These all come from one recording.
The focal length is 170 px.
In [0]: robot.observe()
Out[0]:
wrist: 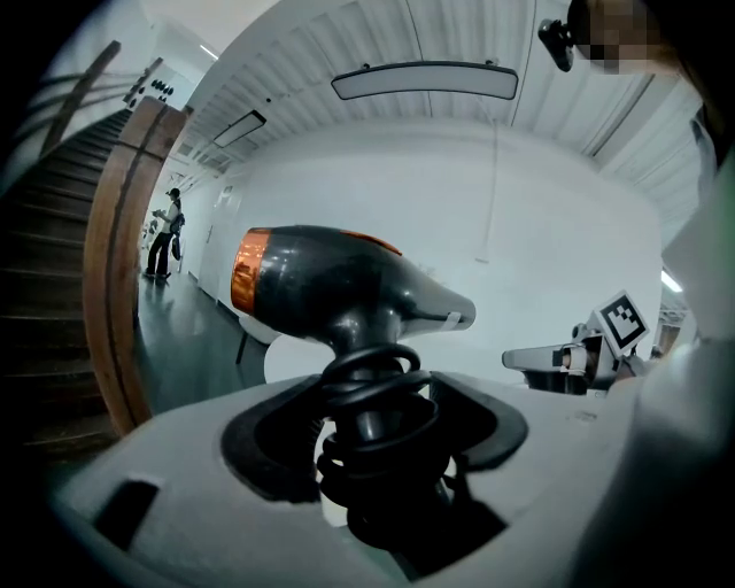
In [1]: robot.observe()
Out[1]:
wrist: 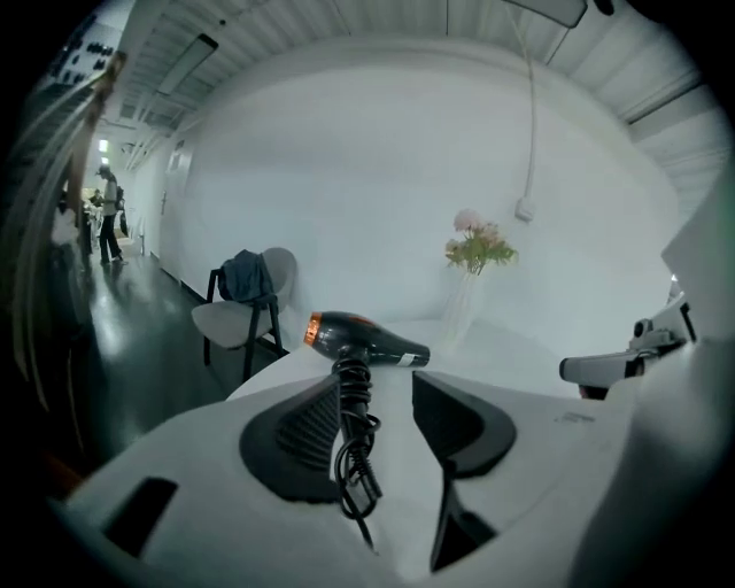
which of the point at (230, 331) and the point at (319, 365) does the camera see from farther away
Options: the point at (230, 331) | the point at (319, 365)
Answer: the point at (230, 331)
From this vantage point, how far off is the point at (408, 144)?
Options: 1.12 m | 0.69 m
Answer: 0.69 m
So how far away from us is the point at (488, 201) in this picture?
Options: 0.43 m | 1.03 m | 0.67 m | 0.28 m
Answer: 0.67 m
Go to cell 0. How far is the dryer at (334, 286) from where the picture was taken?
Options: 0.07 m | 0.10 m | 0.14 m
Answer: 0.10 m
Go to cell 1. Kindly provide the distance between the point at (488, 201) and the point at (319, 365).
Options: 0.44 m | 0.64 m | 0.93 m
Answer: 0.93 m
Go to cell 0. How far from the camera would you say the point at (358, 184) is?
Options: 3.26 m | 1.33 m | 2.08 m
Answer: 1.33 m
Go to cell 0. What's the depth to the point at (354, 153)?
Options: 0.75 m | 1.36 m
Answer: 1.36 m
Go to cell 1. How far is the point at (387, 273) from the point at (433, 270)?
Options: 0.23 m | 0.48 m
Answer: 0.23 m
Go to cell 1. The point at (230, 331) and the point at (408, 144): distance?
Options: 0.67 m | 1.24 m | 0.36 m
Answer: 1.24 m
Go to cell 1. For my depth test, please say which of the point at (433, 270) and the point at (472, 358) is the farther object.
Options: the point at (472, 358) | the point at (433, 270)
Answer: the point at (433, 270)
